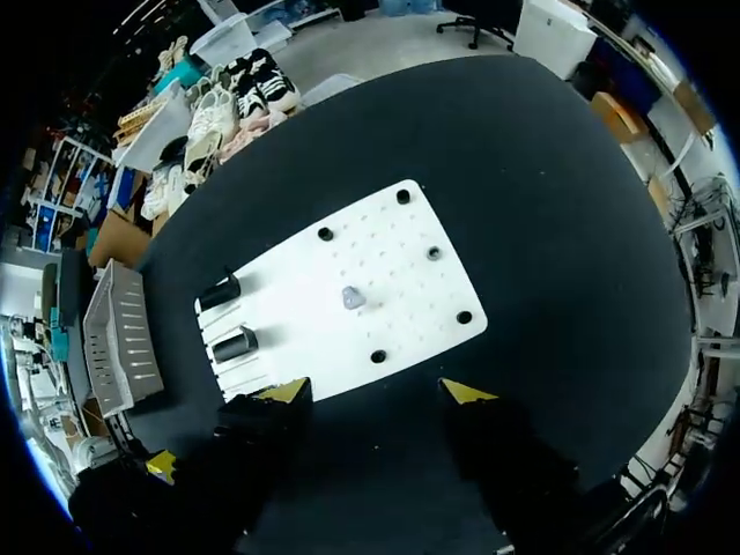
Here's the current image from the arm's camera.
1. From where this photo was taken, how far away is pixel column 475, row 280, in cm? No need to be exact.
The scene depth at pixel column 475, row 280 is 21 centimeters.
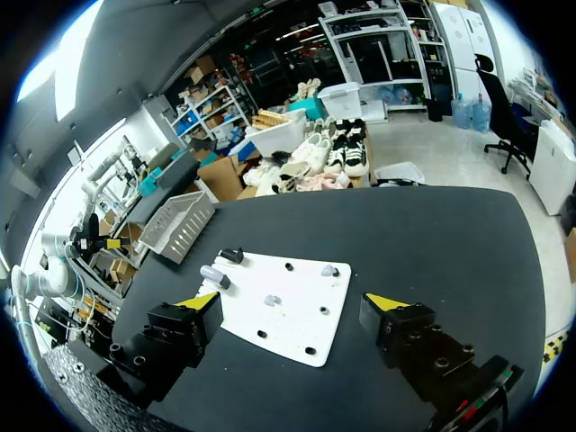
2. From where this photo was taken, how far away is pixel column 362, row 157, in cm? No need to be exact.
The scene depth at pixel column 362, row 157 is 79 centimeters.
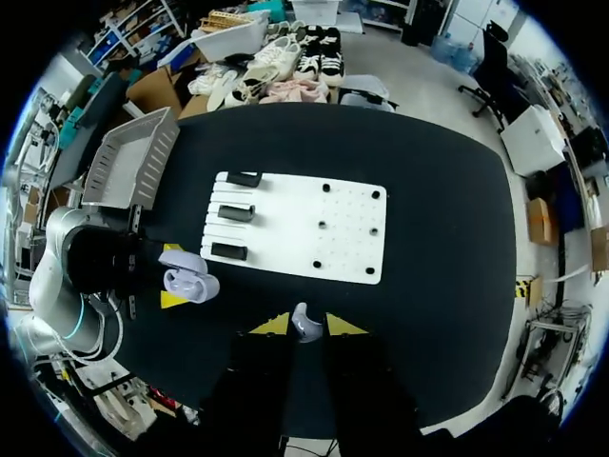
3. From where this photo was taken, how far away is pixel column 428, row 119, in cm? No need to be exact.
The scene depth at pixel column 428, row 119 is 118 centimeters.
